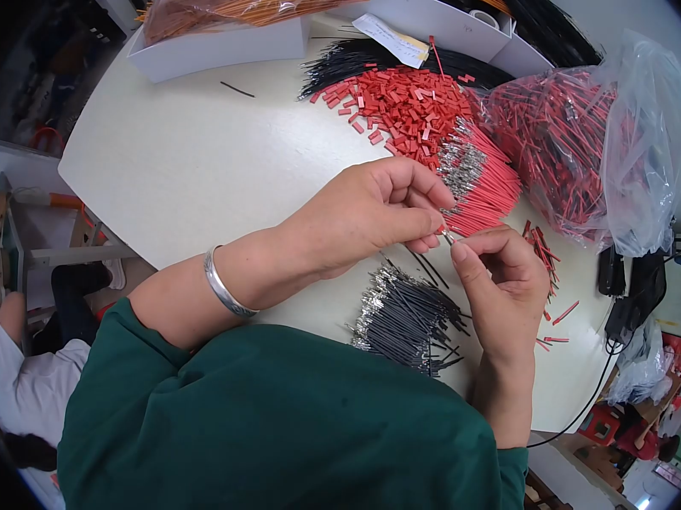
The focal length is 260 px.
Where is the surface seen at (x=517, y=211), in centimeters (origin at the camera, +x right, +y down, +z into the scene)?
(21.4, -5.3, 26.0)

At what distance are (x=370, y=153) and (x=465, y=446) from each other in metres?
0.302

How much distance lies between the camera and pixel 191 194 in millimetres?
247

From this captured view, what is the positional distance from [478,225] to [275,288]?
0.217 metres

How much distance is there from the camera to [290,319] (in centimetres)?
25.8

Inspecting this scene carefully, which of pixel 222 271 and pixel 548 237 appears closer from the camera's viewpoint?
pixel 222 271

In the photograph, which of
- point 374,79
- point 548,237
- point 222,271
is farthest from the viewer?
point 548,237

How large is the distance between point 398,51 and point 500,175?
18.3 centimetres

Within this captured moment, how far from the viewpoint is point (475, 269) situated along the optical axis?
7.03 inches

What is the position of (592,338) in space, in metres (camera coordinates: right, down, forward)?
(0.448, 0.153, 0.281)

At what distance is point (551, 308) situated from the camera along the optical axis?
0.269 meters

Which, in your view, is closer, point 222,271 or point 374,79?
point 222,271

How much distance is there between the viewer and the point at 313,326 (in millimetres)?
260

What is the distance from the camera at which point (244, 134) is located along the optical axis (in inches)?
9.71

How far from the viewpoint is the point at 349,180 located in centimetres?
17.5

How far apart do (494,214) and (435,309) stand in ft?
0.405

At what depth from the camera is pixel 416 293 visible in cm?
24.9

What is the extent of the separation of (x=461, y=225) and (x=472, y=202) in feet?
0.090

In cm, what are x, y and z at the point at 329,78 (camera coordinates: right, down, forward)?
(-1.4, -19.3, 23.7)

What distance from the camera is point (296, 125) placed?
0.814 ft

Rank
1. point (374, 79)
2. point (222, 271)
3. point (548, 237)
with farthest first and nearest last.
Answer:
point (548, 237)
point (374, 79)
point (222, 271)

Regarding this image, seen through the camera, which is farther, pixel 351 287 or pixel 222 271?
pixel 351 287

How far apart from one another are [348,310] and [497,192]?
202 millimetres
